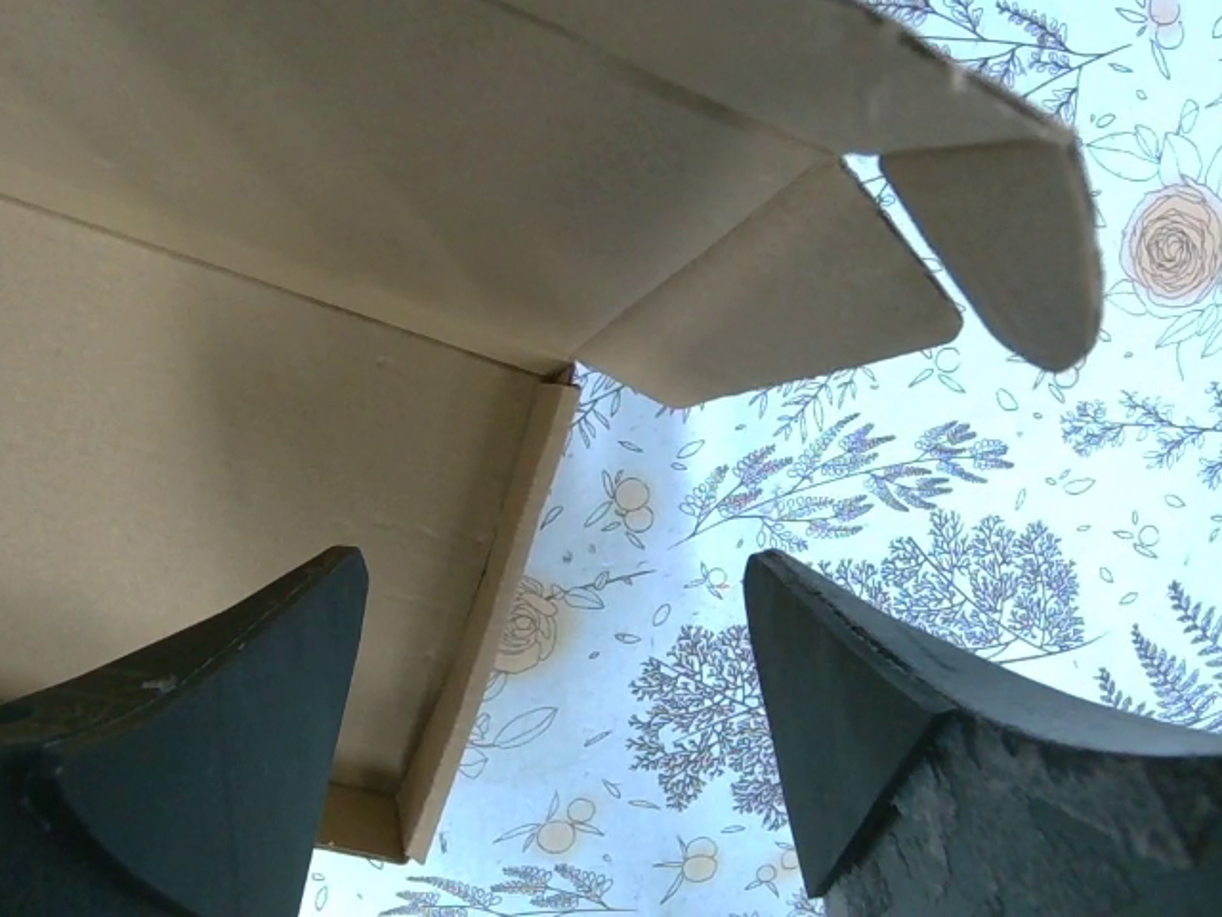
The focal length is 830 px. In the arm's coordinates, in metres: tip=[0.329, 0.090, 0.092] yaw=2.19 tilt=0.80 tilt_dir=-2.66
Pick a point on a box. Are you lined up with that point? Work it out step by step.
Box: pixel (214, 381)
Going straight down, the gripper lands at: (519, 514)
Gap right in the image ≈ -0.081 m
Gap up in the image ≈ 0.036 m
Image right, in the arm's axes = (cos(yaw), sin(yaw)) = (cos(2.19), sin(2.19)) = (-0.580, 0.814)
Image up, in the arm's axes = (-sin(yaw), cos(yaw)) = (-0.814, -0.580)
Move = gap right × image right + gap up × image up = -0.081 × (-0.580, 0.814) + 0.036 × (-0.814, -0.580) = (0.018, -0.087) m
New position = tip + move = (0.329, 0.090) + (0.018, -0.087) = (0.347, 0.003) m
Length of the move = √(0.018² + (-0.087)²) = 0.089 m
Lined up (within 0.02 m)? 0.089 ≥ 0.02, so no
